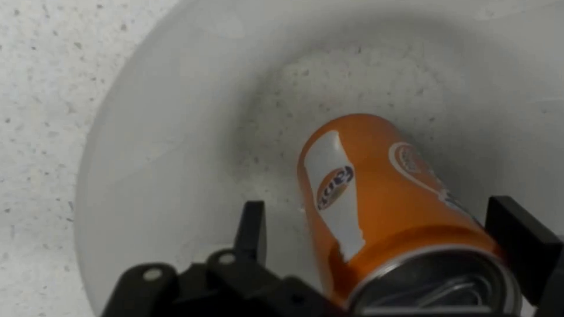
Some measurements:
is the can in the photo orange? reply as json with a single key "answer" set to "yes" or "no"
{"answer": "yes"}
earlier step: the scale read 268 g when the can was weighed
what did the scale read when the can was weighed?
268 g
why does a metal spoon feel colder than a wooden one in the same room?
metal conducts heat away from your hand faster than wood does.
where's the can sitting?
the can is in a whitish bowl.
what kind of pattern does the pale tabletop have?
small dark speckles
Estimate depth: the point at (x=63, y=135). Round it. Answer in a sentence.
I'd estimate 0.20 metres.
